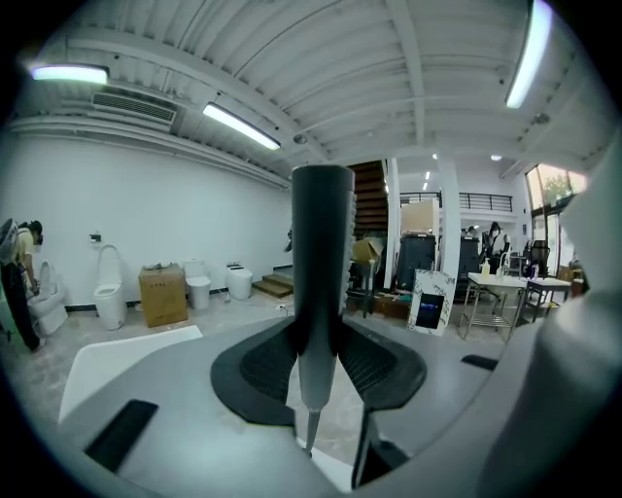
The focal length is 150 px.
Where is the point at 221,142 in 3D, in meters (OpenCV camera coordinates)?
(-1.764, -1.973, 2.120)

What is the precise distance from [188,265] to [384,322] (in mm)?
3175

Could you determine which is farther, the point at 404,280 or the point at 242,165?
the point at 242,165

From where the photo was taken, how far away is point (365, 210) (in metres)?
3.825

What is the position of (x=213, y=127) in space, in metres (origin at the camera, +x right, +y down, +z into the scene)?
(-1.664, -1.958, 1.703)

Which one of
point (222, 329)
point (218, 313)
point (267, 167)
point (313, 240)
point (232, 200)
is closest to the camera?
point (313, 240)

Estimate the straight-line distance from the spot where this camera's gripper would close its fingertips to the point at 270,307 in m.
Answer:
2.457

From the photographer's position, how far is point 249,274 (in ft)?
8.579

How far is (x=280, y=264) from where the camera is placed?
13.202ft

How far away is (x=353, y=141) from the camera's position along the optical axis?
2211 millimetres

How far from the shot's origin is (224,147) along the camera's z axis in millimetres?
2279

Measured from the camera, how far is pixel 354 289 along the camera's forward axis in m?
2.370

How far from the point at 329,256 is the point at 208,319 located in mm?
2358

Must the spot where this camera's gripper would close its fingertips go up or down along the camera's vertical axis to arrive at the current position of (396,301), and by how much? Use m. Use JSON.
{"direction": "down", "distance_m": 0.766}

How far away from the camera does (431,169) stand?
3965mm

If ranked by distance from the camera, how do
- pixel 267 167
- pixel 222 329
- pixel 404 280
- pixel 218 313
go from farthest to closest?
pixel 267 167 > pixel 404 280 > pixel 218 313 > pixel 222 329

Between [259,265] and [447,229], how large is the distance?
3730mm

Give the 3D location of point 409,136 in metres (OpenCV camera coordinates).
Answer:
(1.514, -1.776, 1.766)

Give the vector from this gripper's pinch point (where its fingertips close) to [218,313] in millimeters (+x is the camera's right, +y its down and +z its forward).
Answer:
(-1447, 935, 1725)

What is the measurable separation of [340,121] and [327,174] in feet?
8.267

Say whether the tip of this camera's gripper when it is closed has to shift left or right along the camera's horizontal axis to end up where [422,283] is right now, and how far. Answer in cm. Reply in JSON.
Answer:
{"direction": "right", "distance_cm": 124.0}

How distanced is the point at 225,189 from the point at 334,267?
330.0 cm

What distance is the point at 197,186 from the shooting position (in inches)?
82.58

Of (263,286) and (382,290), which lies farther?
(263,286)

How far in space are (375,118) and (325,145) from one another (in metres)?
1.057

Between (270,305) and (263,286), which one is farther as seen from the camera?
(263,286)

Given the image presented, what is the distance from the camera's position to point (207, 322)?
61.46 inches
